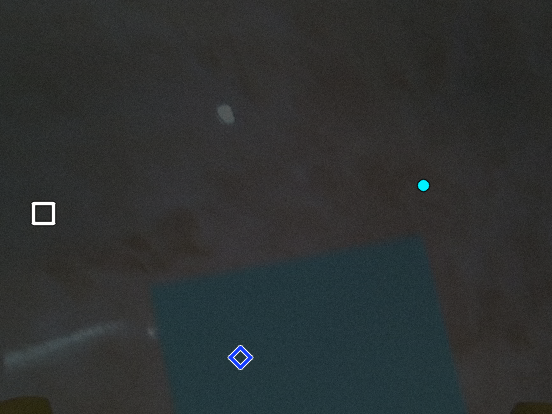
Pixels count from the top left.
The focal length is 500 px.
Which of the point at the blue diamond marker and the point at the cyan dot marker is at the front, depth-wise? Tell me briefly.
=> Looks like the point at the blue diamond marker.
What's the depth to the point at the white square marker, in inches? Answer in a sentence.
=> I'd estimate 8.7 in.
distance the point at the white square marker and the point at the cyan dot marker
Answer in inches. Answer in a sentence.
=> I'd say 9.8 in.
